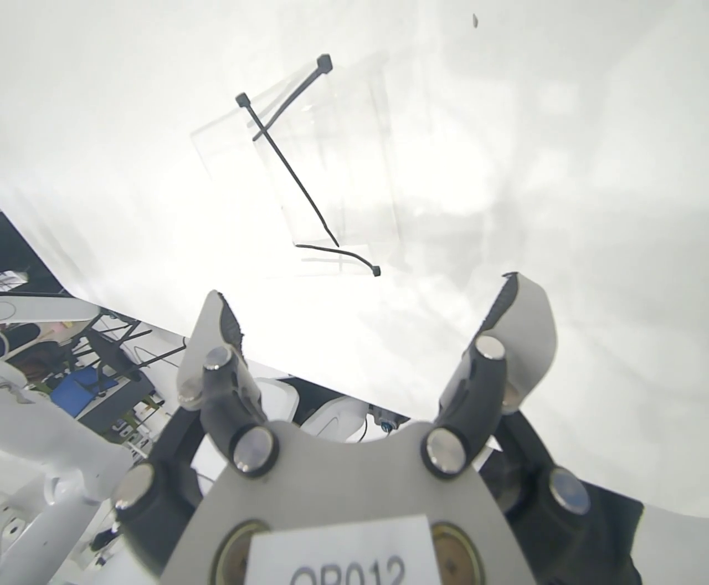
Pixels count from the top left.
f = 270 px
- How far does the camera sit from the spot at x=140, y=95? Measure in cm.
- About 18.6 centimetres.
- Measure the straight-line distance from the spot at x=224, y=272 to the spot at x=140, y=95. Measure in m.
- About 0.154 metres.
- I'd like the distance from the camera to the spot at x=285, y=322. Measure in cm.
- About 25.7 centimetres.
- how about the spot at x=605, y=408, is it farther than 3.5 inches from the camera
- Yes.
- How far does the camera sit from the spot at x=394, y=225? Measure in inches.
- About 6.1 inches.
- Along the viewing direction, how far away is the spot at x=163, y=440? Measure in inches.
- About 2.8 inches.
